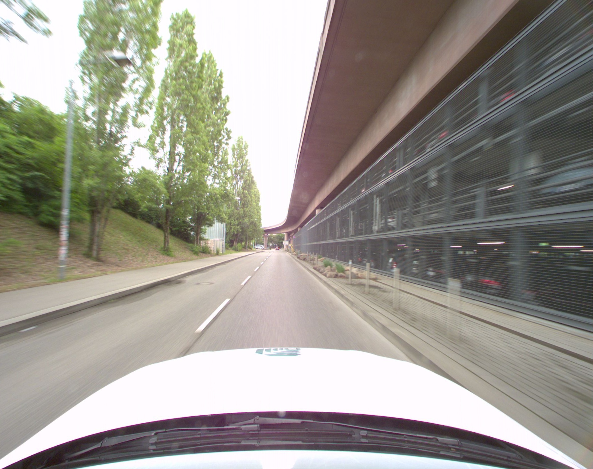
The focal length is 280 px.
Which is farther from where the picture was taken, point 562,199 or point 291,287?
point 291,287

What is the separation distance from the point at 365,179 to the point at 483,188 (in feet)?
32.8

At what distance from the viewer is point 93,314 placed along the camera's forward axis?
18.9ft

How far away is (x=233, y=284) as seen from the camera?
35.5 ft

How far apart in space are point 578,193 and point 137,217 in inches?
1320

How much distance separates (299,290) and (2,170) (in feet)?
51.6

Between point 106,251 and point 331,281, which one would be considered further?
point 106,251

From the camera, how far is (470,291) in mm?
8755

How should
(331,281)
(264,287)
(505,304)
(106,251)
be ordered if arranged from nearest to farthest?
(505,304)
(264,287)
(331,281)
(106,251)

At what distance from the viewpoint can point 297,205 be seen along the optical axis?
203ft

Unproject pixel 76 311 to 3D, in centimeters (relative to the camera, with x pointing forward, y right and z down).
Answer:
(596, -509, 175)

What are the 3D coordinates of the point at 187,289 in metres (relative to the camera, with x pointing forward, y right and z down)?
(9.60, -3.94, 1.93)

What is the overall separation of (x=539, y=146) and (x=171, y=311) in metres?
8.36

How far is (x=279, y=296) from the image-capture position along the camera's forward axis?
8423 mm

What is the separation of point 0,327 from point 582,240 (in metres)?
9.83

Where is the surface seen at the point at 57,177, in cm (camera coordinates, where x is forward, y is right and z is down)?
(1481, -1362, -320)

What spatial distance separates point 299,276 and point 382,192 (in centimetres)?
583

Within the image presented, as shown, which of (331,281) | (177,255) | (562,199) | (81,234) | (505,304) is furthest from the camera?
(177,255)

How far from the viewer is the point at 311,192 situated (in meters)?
46.0

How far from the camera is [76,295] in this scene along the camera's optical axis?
6.90m

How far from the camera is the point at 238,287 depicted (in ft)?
33.8

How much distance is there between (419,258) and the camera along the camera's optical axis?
34.0 feet

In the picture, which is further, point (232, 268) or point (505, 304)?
point (232, 268)
